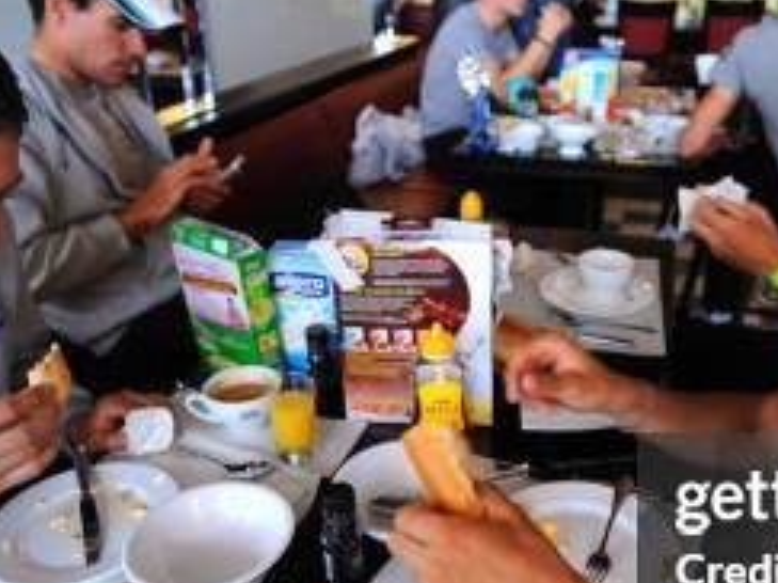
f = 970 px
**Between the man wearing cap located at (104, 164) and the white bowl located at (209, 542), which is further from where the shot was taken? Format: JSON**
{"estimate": "man wearing cap"}

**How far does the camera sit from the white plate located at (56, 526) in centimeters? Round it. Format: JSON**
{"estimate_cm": 92}

